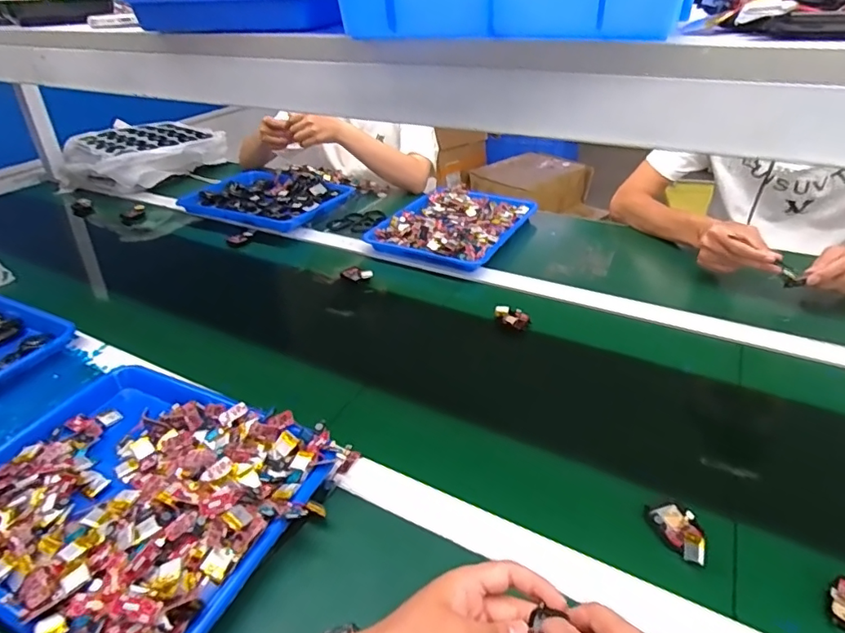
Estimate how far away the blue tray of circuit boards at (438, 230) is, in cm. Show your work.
Edge pixels: (362, 238), (536, 204)
Real span ≈ 35.4 cm
Span in the image = √((536 − 362)² + (238 − 204)²) = 177 px
Focal length ≈ 530 px
Depth = focal length × real span / span in the image = 530 × 35.4 / 177 = 106.0 cm
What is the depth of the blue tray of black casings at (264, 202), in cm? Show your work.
Edge pixels: (179, 198), (344, 204)
Real span ≈ 37.9 cm
Span in the image = √((344 − 179)² + (204 − 198)²) = 165 px
Depth = focal length × real span / span in the image = 530 × 37.9 / 165 = 121.7 cm
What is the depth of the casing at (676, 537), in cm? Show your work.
Edge pixels: (653, 506), (703, 567)
Real span ≈ 7.0 cm
Span in the image = √((703 − 653)² + (567 − 506)²) = 79 px
Depth = focal length × real span / span in the image = 530 × 7.0 / 79 = 47.0 cm
